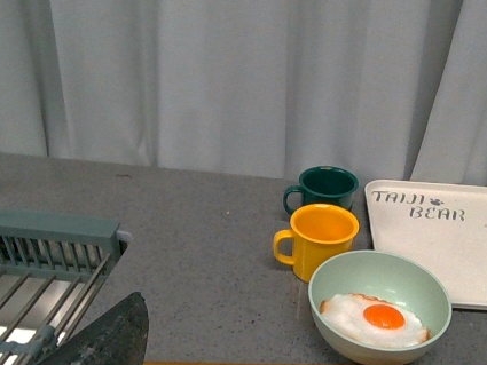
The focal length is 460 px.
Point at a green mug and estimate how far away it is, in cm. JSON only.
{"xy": [330, 179], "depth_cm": 61.3}
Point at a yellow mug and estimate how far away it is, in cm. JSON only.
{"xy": [322, 231], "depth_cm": 52.9}
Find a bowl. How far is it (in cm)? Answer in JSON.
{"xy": [383, 276], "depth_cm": 48.0}
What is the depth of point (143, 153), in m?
0.746
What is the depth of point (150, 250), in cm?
56.5
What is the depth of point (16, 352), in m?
0.475
